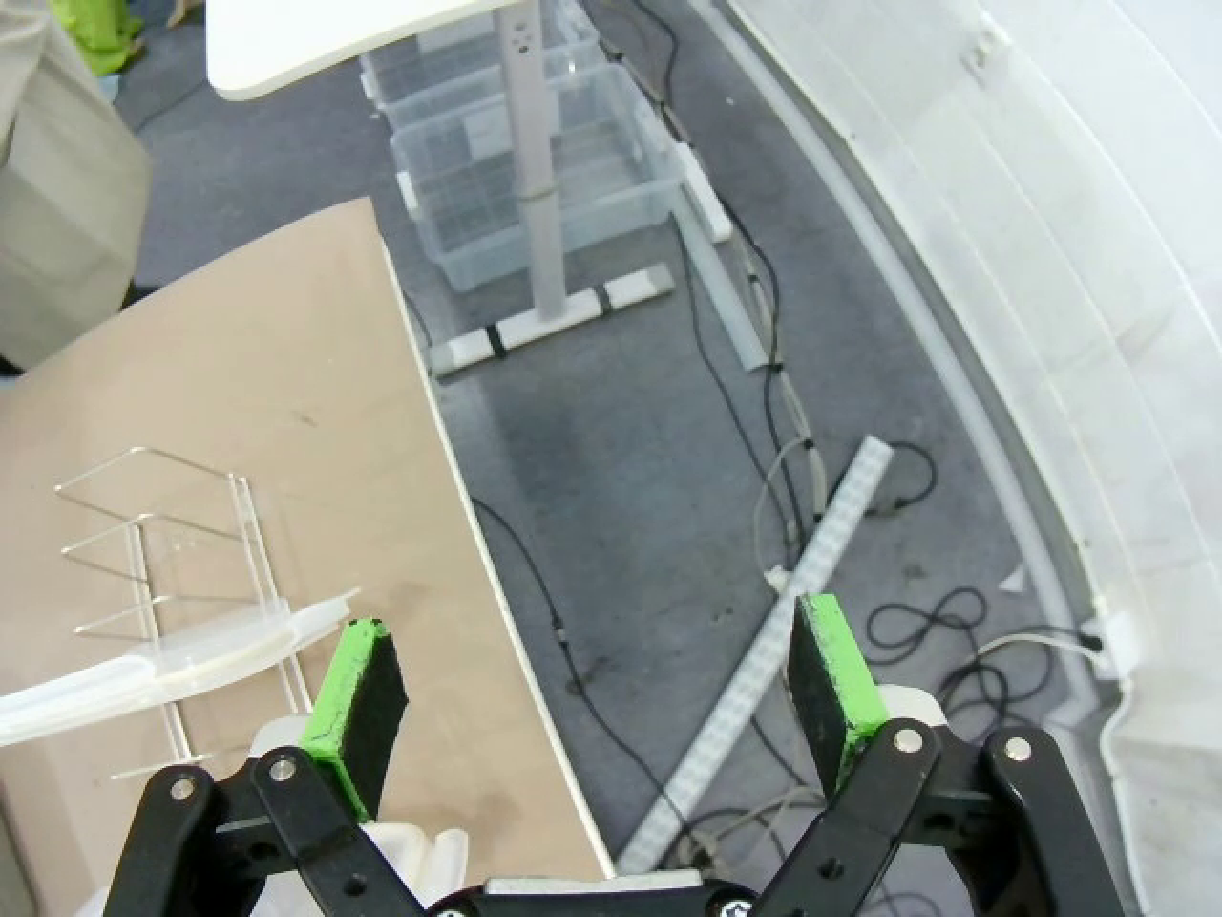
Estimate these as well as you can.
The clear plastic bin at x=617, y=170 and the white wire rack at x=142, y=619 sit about 1404 millimetres from each other.
